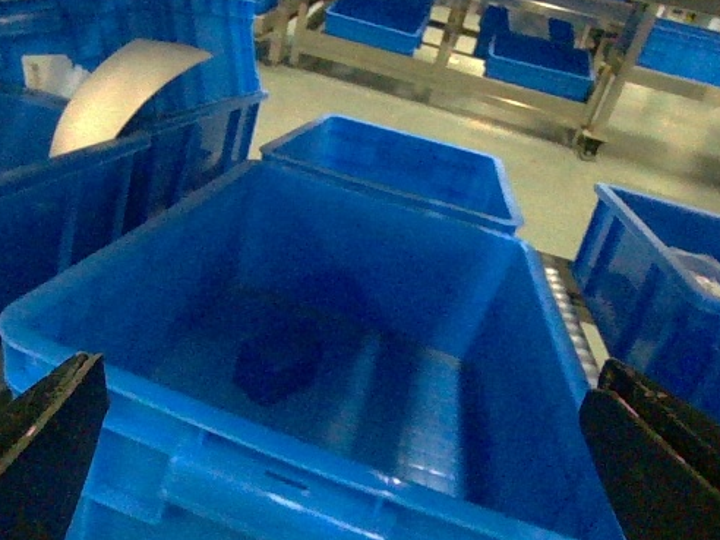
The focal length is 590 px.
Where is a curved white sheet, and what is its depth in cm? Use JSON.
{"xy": [120, 94], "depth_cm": 63.4}
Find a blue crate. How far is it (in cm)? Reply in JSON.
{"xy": [303, 344], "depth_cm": 54.4}
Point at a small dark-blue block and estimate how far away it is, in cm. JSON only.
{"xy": [275, 368], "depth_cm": 50.9}
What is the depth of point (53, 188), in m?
0.508
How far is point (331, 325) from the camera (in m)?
0.673
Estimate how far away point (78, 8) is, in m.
0.697
